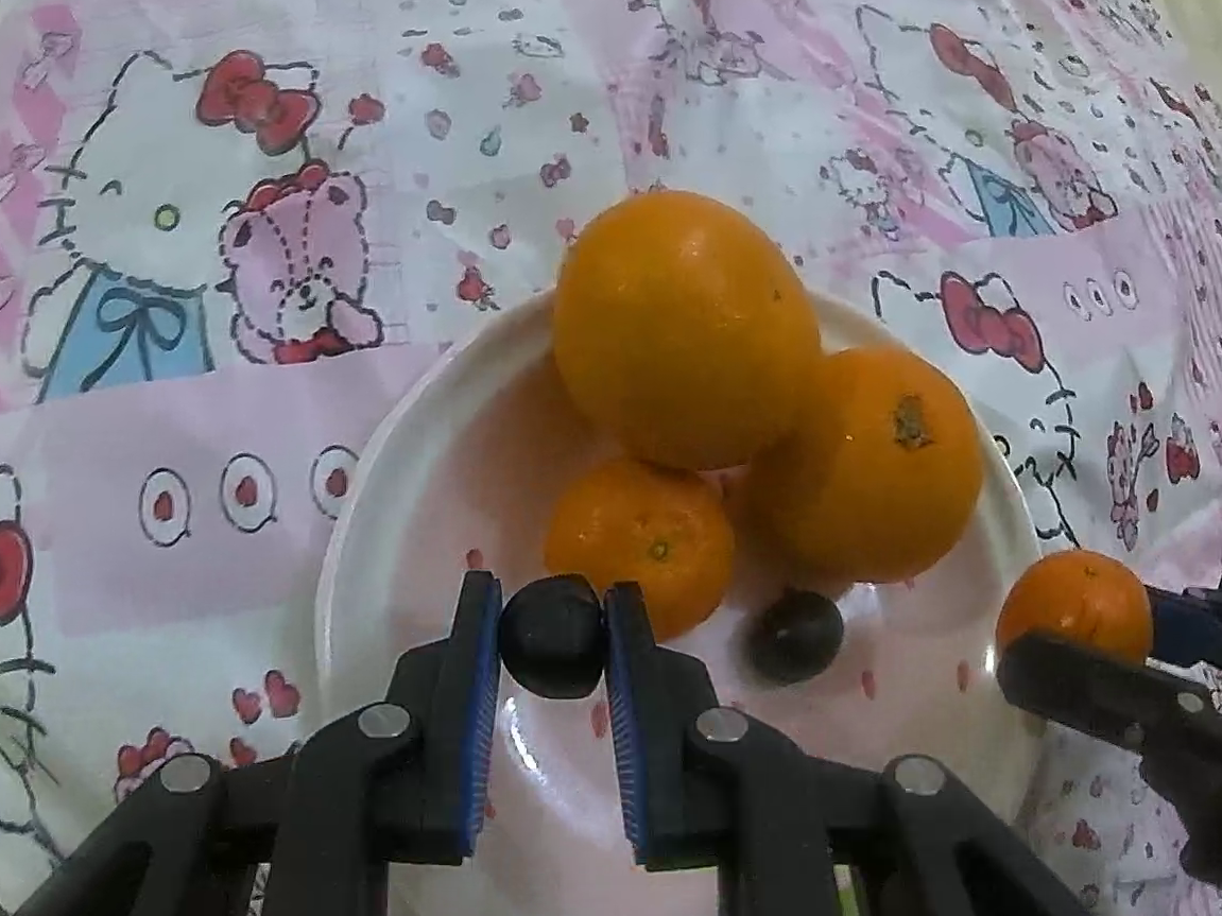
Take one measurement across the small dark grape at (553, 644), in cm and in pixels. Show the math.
Actual span ~ 2.3 cm
Edge pixels: (553, 576), (553, 700)
Apparent span = 700 - 576 = 124 px
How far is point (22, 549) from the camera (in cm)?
12.3
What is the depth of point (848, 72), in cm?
23.1
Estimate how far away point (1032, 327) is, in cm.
19.3
